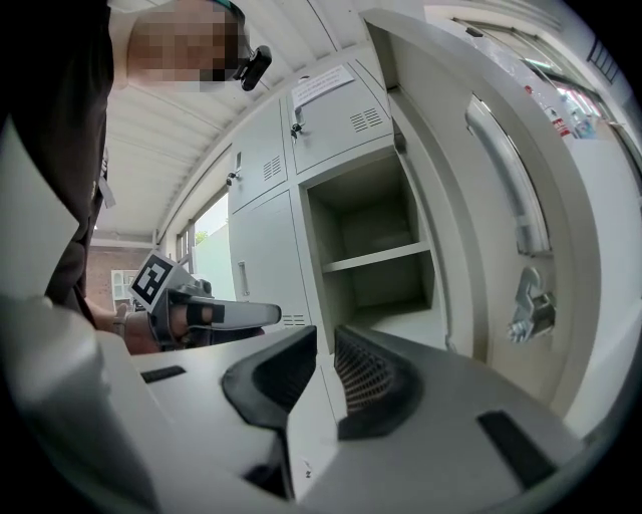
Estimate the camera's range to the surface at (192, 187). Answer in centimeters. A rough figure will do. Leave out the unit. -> 180
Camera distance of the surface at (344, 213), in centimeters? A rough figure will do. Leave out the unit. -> 74
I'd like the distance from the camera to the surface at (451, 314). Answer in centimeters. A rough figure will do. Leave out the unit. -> 21
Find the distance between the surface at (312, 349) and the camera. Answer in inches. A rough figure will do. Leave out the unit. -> 4
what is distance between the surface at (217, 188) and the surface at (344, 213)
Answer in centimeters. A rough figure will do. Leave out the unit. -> 222
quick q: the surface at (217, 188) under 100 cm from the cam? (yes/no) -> no
